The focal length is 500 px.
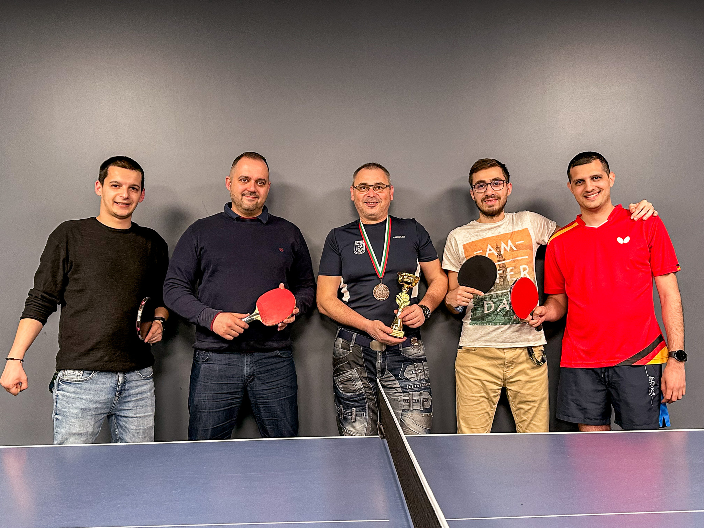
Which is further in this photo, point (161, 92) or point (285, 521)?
point (161, 92)

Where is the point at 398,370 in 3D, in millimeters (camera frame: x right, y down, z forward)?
(293, 668, 3145)

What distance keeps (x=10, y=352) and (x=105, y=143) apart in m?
1.59

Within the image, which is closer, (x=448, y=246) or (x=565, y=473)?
(x=565, y=473)

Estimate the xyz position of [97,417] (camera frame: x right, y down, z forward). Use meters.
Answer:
(-1.46, 0.88, 2.86)

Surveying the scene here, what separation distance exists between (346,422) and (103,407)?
1.44 meters

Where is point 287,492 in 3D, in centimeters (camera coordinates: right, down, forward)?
(-20, 72, 158)

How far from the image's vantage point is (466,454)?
188 cm

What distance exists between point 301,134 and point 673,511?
3.06 metres

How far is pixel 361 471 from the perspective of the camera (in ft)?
5.64

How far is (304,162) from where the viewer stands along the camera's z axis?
3.65 m

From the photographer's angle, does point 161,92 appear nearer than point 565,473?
No

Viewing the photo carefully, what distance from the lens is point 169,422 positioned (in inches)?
140

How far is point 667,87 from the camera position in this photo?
3707 mm

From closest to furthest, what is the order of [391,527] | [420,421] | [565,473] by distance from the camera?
[391,527] → [565,473] → [420,421]

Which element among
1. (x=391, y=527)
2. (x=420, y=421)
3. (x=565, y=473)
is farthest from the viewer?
(x=420, y=421)

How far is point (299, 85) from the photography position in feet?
12.0

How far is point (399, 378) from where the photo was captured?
124 inches

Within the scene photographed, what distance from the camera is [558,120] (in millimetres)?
3719

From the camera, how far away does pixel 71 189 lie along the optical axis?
3592 millimetres

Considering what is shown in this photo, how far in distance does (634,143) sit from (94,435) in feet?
13.5

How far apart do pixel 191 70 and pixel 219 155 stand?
2.14 feet

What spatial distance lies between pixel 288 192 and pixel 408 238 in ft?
3.13
